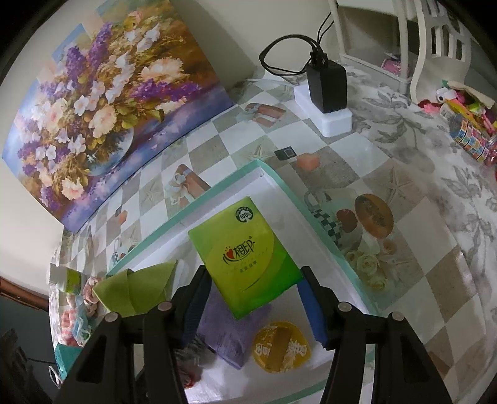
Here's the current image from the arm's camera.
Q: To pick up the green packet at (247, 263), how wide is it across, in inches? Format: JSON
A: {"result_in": 1.8}
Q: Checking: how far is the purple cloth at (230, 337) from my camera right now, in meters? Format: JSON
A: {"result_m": 0.150}
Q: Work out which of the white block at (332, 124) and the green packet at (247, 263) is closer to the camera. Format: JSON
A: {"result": "green packet"}
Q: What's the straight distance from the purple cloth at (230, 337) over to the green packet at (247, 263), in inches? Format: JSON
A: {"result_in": 3.8}
